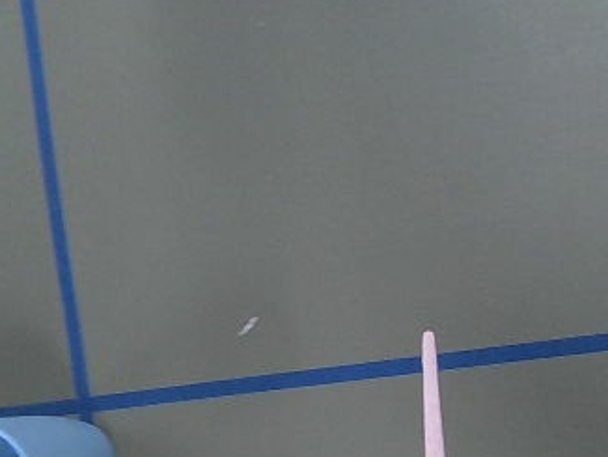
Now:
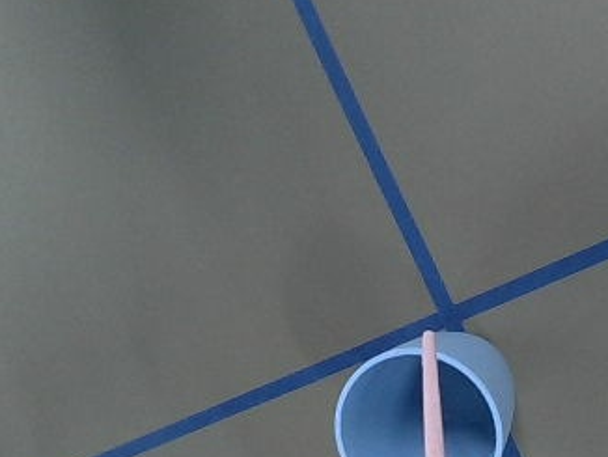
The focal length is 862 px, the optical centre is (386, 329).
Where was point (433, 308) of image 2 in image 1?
[73, 395]
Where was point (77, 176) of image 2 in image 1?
out of view
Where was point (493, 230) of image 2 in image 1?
[136, 346]
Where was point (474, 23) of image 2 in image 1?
[165, 180]
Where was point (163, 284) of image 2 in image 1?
out of view
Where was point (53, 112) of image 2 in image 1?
out of view
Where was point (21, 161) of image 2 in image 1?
out of view
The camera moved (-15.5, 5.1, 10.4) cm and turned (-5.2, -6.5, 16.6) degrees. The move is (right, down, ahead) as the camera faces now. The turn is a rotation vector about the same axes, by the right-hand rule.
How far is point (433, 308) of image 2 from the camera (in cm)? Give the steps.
Match in image 1: (73, 395)
Lens distortion: small
Without the rotation = (73, 395) rotated by (5.2, 6.5, -16.6) degrees = (200, 386)
Shift in x = 200 − 433 = -233 px
Pixels from centre = 200 − 386 = -186 px
Depth = (focal length × move right − pixels from centre × move ahead) / shift = (862 × (-15.5) − (-186) × 10.4) / (-233) = (-13361 − (-1934.4)) / (-233) = -11426.6 / (-233) = 49.0 cm
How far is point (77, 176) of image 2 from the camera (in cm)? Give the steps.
Match in image 1: out of view, so can't triangulate
Depth ≈ 54.3 cm
